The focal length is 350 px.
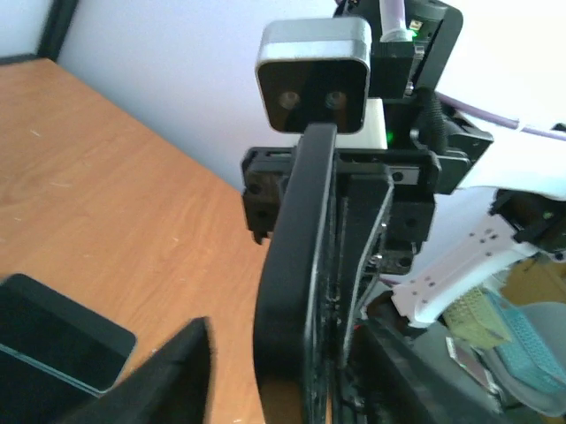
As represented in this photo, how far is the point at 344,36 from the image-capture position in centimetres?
12.2

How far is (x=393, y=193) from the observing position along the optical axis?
0.18 m

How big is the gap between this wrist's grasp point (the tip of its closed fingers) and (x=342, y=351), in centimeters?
3.7

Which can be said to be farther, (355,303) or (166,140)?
(166,140)

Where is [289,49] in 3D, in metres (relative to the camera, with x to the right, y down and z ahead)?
(0.003, -0.059, 0.123)

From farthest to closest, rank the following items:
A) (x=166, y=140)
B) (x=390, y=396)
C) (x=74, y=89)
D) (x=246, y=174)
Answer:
(x=166, y=140) → (x=74, y=89) → (x=246, y=174) → (x=390, y=396)

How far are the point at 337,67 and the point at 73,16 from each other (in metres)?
0.75

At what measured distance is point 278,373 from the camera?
65 mm

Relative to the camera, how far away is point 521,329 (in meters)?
1.12

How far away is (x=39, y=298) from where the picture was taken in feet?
1.15

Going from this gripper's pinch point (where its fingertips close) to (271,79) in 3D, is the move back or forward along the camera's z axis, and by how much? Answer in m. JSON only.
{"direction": "forward", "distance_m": 0.035}

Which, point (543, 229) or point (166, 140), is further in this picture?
point (166, 140)

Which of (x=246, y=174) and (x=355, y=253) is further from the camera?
(x=246, y=174)

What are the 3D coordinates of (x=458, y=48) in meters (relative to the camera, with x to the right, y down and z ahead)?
(0.329, -0.304, 0.631)

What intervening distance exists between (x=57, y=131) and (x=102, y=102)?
0.517 feet

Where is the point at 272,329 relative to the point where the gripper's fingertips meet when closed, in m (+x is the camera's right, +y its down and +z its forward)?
(-0.003, -0.013, -0.031)

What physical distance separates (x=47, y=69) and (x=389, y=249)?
2.365ft

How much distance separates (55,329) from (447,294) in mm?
480

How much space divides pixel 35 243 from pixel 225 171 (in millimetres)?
442

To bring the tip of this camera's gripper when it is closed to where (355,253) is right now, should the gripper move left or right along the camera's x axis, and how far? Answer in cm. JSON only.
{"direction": "right", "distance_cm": 2.8}

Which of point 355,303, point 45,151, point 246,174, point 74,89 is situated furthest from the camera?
point 74,89

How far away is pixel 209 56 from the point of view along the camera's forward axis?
26.59 inches

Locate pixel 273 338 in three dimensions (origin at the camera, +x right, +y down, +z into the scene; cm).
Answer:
(-0.1, 2.3, 6.3)

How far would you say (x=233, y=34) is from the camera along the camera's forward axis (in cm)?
65.3

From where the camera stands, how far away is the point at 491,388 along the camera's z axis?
86.5 cm

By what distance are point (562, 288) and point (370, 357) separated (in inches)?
147.55

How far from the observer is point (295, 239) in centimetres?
7.2
